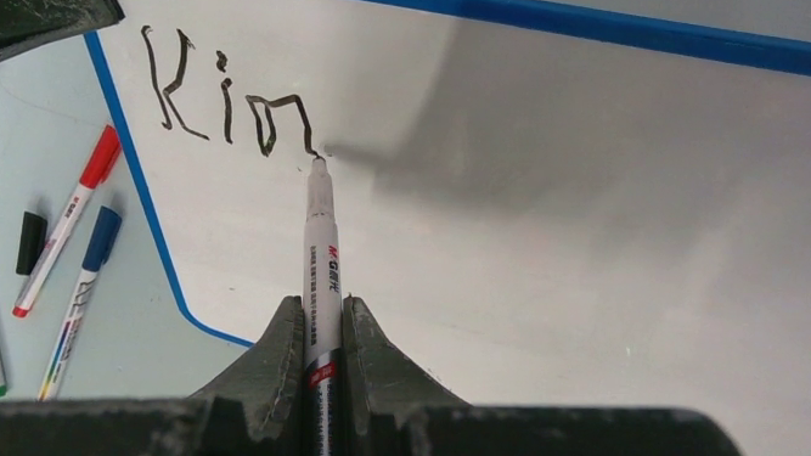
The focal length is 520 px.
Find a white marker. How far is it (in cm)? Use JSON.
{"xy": [322, 293], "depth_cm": 13.1}
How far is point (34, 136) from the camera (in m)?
0.358
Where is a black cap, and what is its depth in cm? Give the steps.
Position in the image: (33, 226)
Opposite edges: (27, 274), (35, 215)
Size in the image = sqrt((35 - 27)**2 + (274 - 215)**2) = 60 px
Real size ~ 4.0 cm
Depth = focal length * real size / size in the image = 520 * 4.0 / 60 = 34.7 cm
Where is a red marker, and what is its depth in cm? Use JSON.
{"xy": [97, 164], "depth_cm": 33.8}
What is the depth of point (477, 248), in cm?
19.2
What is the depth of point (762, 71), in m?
0.121
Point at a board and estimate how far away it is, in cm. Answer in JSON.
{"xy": [587, 186], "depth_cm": 15.9}
